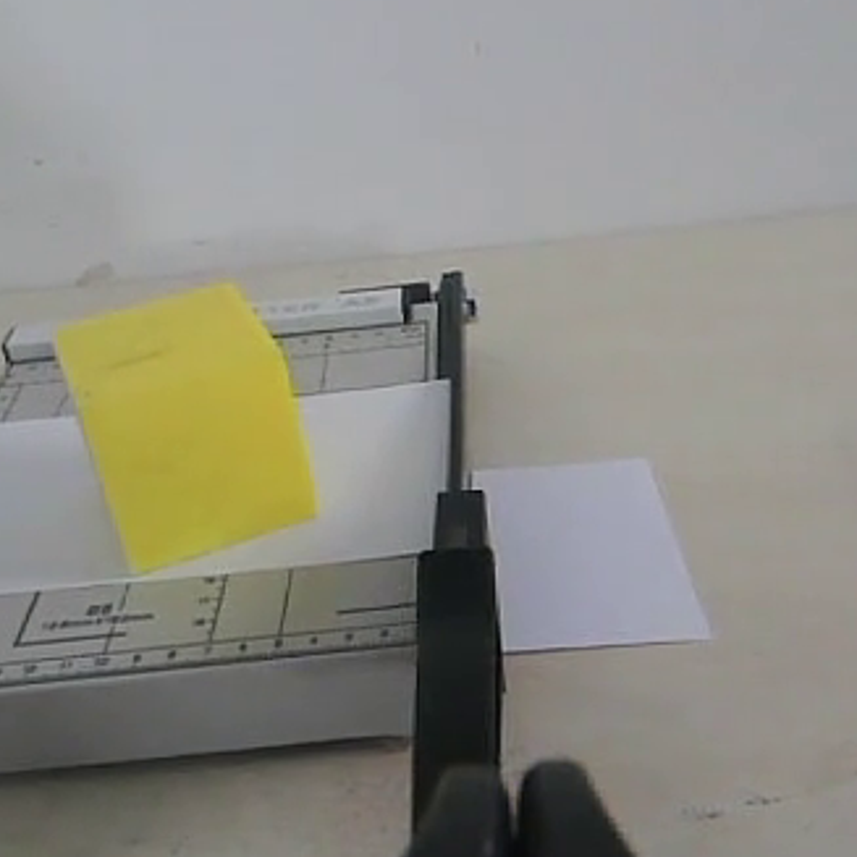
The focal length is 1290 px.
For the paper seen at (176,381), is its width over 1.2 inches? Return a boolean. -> true
